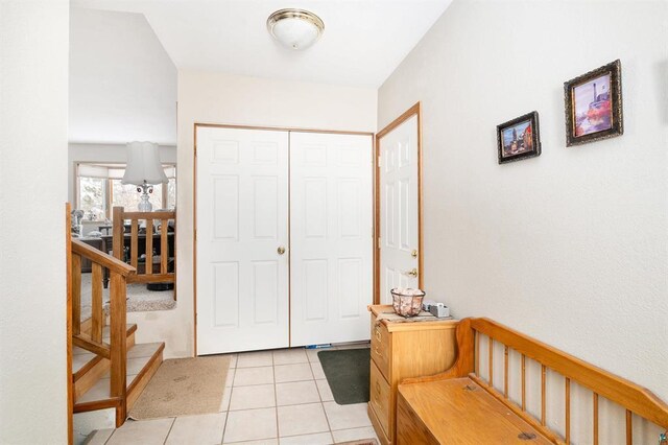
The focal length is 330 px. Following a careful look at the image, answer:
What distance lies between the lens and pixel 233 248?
295cm

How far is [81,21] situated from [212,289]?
7.37 feet

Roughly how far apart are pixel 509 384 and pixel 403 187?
4.95 feet

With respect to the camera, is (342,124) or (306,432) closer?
(306,432)

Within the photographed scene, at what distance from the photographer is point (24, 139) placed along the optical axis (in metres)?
1.15

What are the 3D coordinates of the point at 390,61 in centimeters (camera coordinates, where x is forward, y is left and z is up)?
(263, -46, 129)

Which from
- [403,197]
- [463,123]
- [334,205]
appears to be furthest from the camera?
[334,205]

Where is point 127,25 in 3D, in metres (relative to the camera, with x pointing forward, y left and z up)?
(2.45, 1.54, 1.47)

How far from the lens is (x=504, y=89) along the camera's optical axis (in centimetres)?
149

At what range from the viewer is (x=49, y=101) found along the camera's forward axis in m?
1.29

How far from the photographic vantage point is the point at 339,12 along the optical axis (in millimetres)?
2014

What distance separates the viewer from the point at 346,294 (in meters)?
3.20

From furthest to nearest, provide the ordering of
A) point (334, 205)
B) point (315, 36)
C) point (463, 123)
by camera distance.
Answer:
point (334, 205) > point (315, 36) > point (463, 123)

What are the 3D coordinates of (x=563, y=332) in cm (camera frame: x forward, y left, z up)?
(119, -83, -40)

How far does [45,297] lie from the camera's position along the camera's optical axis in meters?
1.26

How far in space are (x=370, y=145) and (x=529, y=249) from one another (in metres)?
2.12

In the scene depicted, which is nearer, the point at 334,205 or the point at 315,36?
the point at 315,36

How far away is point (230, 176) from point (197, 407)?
1.81m

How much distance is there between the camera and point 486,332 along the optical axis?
1552 mm

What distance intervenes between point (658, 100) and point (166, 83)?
4058 millimetres

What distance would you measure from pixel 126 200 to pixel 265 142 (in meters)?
5.56

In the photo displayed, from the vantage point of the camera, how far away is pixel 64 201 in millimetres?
1417

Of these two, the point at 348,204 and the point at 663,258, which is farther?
the point at 348,204
